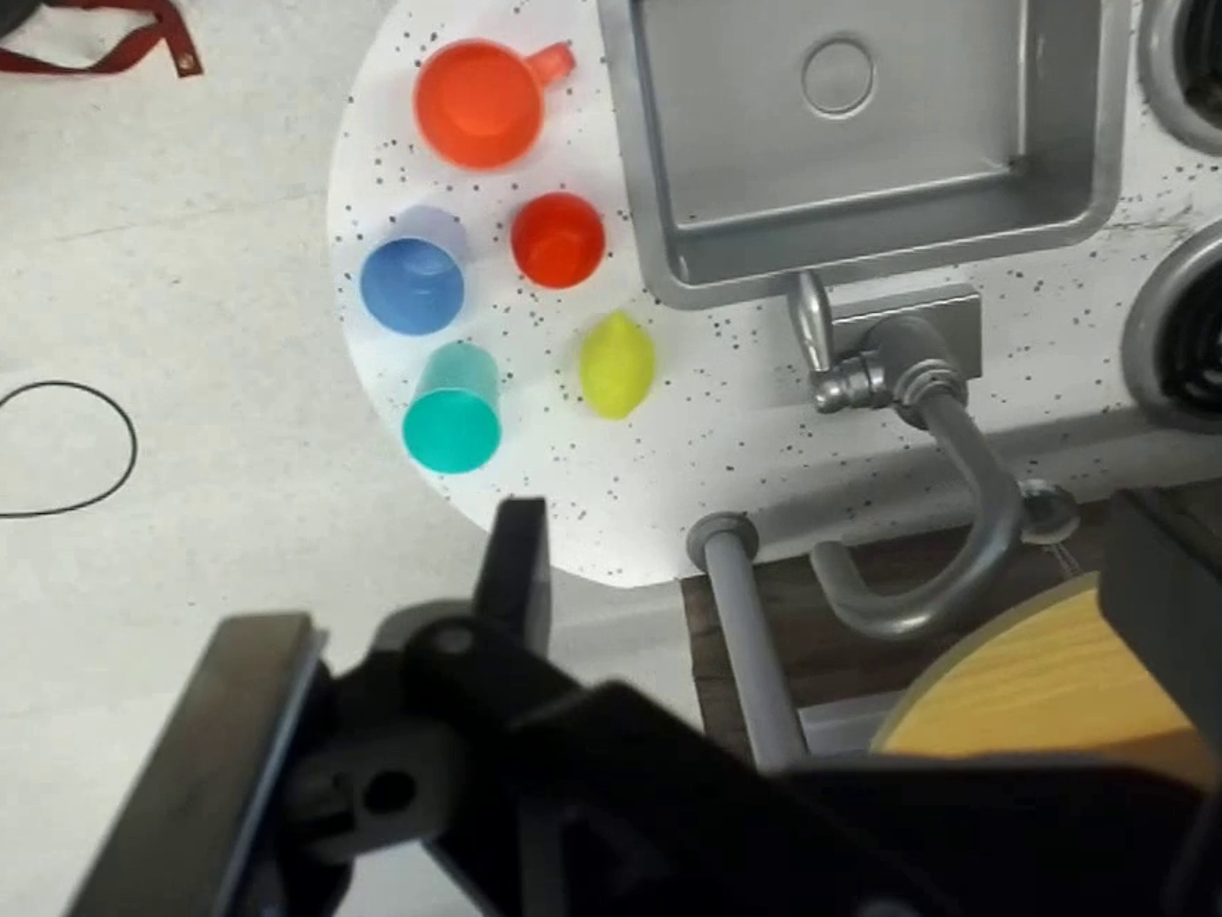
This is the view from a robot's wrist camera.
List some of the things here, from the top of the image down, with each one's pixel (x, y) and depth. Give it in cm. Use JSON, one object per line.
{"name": "red cup", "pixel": [480, 105], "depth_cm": 45.3}
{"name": "red cup", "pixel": [558, 239], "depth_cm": 49.0}
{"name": "blue cup", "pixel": [414, 283], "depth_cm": 45.9}
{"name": "yellow lemon", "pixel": [617, 355], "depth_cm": 51.8}
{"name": "metal faucet", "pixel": [906, 359], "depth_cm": 50.0}
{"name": "teal cup", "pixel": [452, 424], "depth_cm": 48.9}

